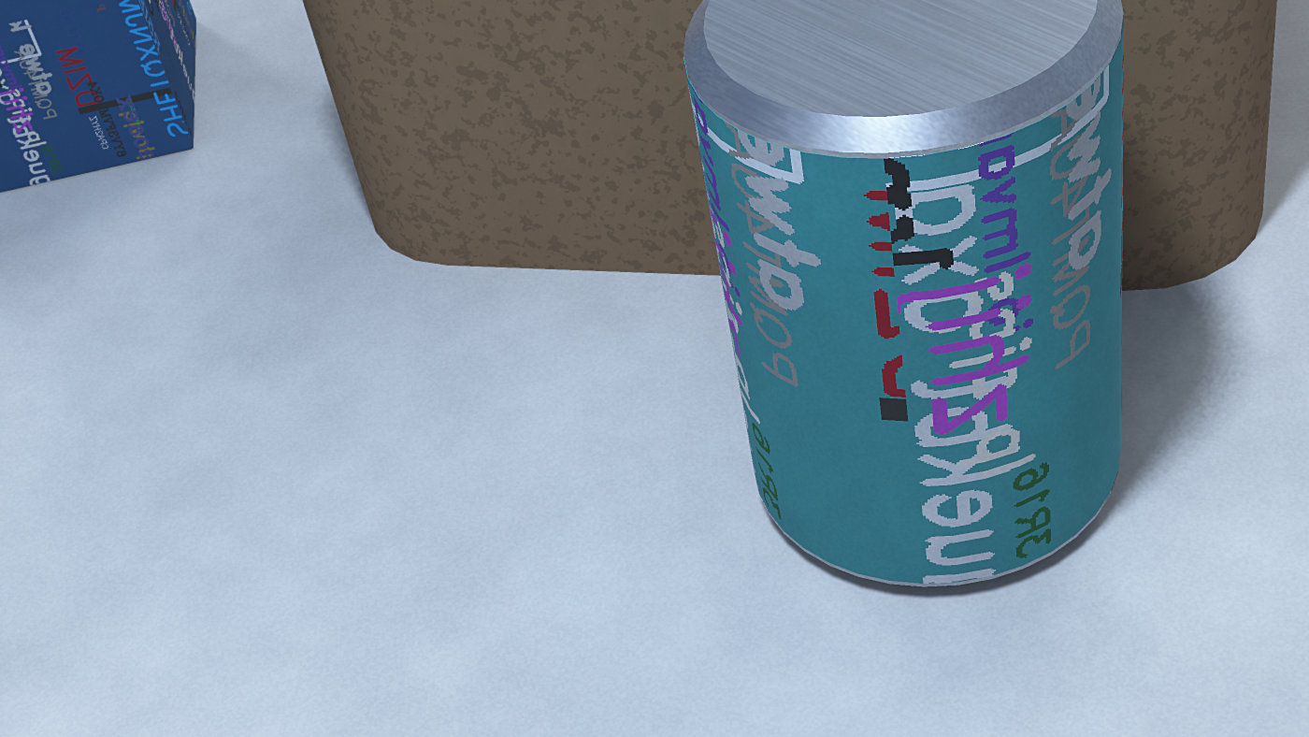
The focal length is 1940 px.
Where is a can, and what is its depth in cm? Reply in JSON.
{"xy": [920, 269], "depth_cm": 31.8}
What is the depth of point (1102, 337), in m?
0.35
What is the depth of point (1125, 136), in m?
0.40
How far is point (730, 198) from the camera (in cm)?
33.0
